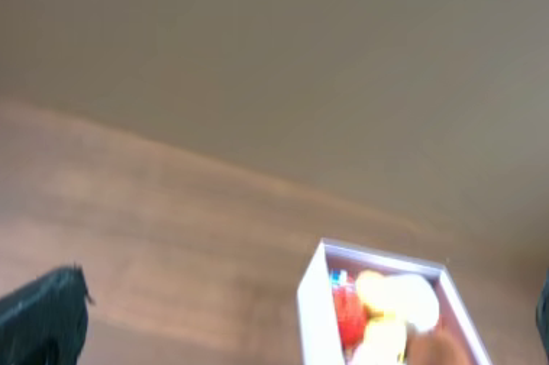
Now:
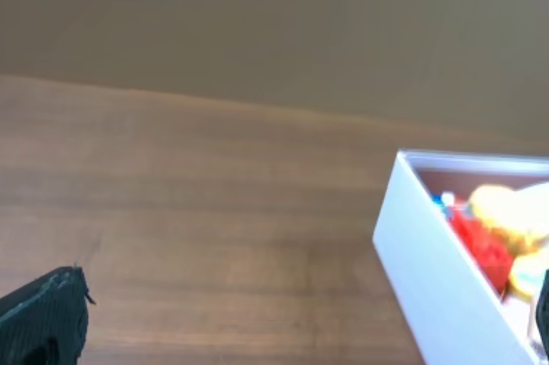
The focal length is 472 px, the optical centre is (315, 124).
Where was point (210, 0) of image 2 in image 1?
[225, 97]
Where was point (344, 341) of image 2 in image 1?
[262, 351]
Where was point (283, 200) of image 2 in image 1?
[246, 253]
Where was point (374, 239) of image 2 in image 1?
[298, 291]
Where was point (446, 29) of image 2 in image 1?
[389, 145]
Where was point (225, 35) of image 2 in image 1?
[231, 121]
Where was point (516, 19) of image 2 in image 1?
[440, 147]
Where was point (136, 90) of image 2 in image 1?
[160, 145]
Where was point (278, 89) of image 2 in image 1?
[262, 162]
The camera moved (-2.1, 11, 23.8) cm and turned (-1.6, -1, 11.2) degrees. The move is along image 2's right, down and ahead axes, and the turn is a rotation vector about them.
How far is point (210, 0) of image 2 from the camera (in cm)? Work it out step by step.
In image 1: (225, 97)
Lens distortion: small
Without the rotation = (225, 97) rotated by (1.6, 1, -11.2) degrees = (229, 101)
Parallax in y = 101 - 0 = 101 px
Pixels from centre = 101 - 124 = -23 px
Depth = (focal length * move down - pixels from centre * move ahead) / parallax = (472 * 11 - (-23) * 23.8) / 101 = (5192 - (-547.4)) / 101 = 5739.4 / 101 = 56.8 cm
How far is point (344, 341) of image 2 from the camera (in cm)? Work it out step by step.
In image 1: (262, 351)
Lens distortion: small
Without the rotation = (262, 351) rotated by (1.6, 1, -11.2) degrees = (314, 340)
Parallax in x = 314 - 344 = -30 px
Pixels from centre = 314 - 315 = -1 px
Depth = (focal length * move right - pixels from centre * move ahead) / parallax = (472 * (-2.1) - (-1) * 23.8) / (-30) = (-991.2 - (-23.8)) / (-30) = -967.4 / (-30) = 32.2 cm
